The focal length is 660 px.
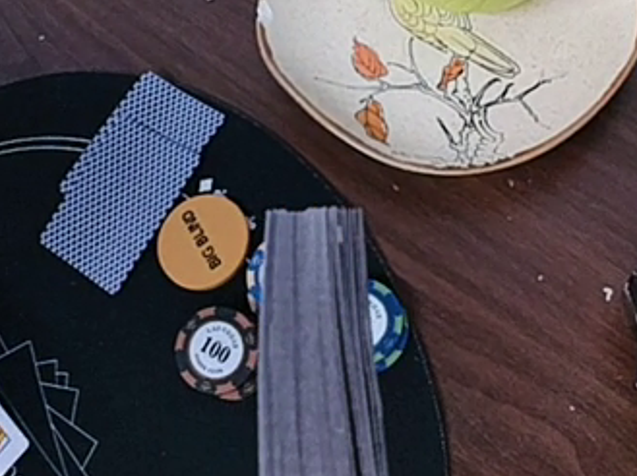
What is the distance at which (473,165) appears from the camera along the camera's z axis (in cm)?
28.1

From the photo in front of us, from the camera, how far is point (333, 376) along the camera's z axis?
83mm

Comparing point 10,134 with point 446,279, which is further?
point 10,134

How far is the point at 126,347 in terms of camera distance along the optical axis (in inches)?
12.44

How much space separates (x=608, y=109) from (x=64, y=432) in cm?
31.9

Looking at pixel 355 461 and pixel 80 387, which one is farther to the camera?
pixel 80 387

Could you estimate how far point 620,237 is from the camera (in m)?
0.282

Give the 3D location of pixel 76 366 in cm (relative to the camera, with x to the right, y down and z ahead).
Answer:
(-12.4, 6.6, 31.8)

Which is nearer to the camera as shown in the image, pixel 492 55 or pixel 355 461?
pixel 355 461

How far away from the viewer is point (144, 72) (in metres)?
0.371

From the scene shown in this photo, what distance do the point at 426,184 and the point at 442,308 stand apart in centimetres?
6.1

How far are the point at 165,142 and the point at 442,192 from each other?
0.150m

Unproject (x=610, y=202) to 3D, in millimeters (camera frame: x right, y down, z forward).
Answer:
(137, -16, 288)

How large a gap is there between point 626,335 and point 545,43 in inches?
5.89

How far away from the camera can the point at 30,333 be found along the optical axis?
331 mm

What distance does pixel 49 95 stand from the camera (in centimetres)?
38.1

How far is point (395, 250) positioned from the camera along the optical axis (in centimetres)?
30.4

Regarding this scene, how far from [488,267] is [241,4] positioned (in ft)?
0.694

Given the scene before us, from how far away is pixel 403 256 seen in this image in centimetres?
30.3

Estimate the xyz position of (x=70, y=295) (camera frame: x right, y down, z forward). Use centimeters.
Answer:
(-13.2, 3.1, 33.2)

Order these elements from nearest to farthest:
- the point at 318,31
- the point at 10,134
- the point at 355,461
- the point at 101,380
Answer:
the point at 355,461
the point at 101,380
the point at 318,31
the point at 10,134

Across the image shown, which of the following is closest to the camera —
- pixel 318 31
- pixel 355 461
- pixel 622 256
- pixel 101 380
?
pixel 355 461

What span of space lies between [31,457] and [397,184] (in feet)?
0.769
